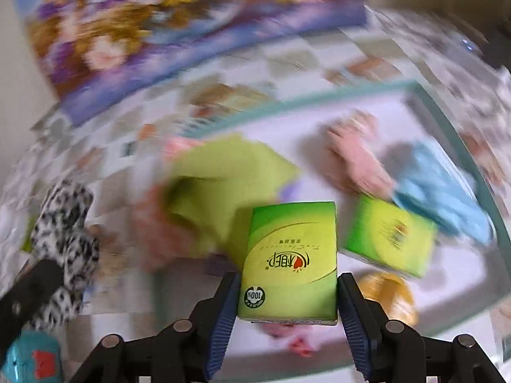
Measured across, the green tissue pack located at 291,264 comes to 0.045 m.
